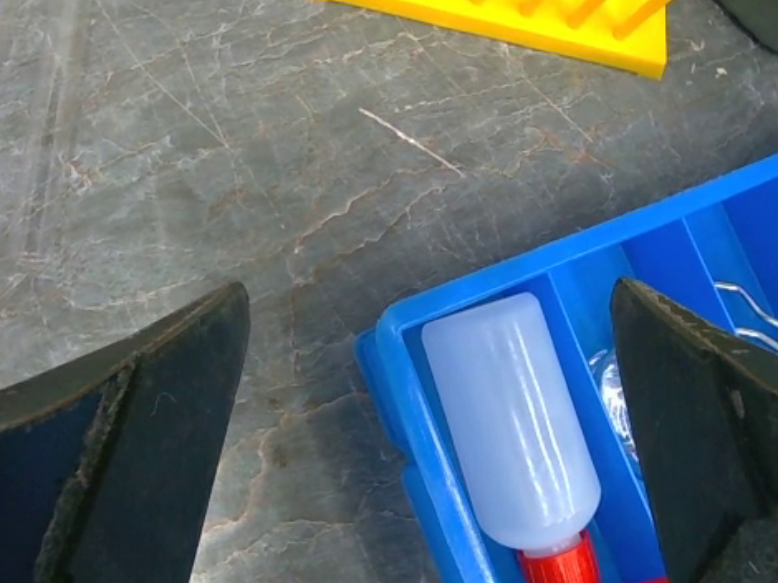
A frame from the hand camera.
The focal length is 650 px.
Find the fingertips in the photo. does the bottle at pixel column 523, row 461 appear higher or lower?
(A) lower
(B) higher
(A)
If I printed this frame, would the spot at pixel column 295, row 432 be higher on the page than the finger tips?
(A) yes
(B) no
(B)
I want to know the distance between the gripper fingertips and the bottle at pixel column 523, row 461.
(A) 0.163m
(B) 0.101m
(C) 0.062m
(A)
